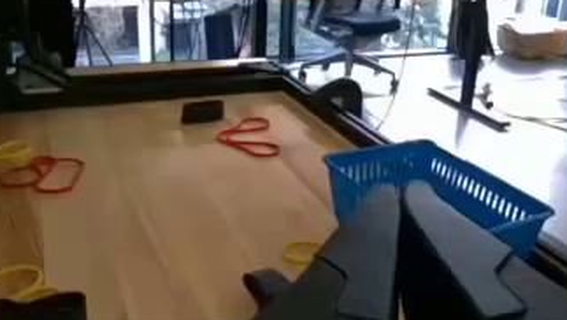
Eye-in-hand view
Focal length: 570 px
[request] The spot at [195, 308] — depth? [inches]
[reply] About 15.1 in
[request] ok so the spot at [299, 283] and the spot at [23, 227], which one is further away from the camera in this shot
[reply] The spot at [23, 227]
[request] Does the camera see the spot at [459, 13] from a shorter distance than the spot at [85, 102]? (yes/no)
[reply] No
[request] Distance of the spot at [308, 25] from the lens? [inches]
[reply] About 133.8 in
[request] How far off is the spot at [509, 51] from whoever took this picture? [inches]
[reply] About 170.2 in
